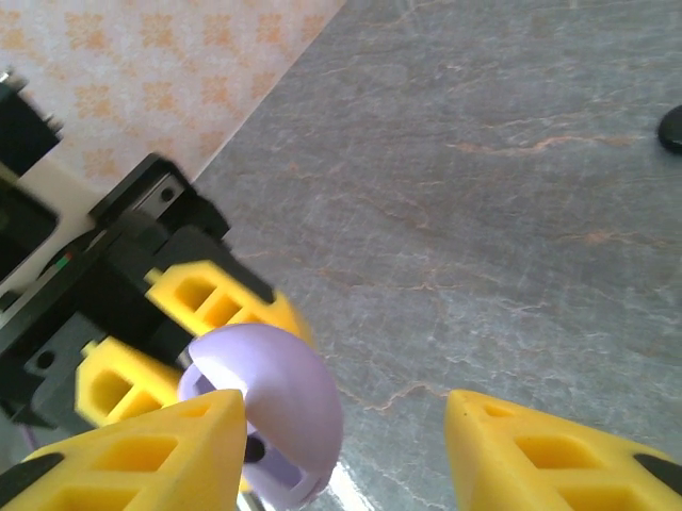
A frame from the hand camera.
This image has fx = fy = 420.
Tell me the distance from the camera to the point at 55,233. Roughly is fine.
136 mm
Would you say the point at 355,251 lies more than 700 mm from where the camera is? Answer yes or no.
No
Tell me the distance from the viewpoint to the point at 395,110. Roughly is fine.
530 mm
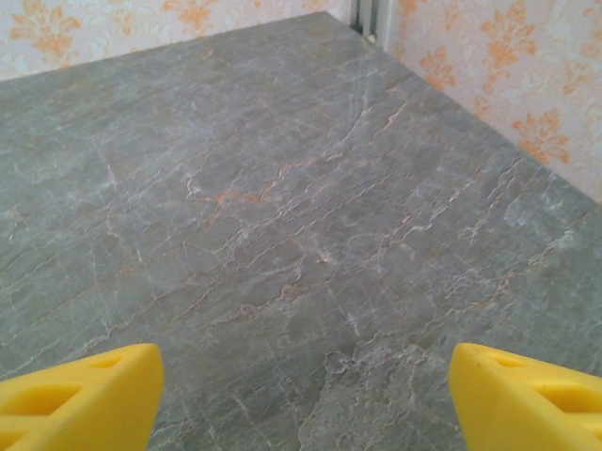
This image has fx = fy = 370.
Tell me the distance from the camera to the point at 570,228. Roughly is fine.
211 mm
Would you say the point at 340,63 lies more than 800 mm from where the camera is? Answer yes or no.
No
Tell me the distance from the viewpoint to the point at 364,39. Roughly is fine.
390 mm
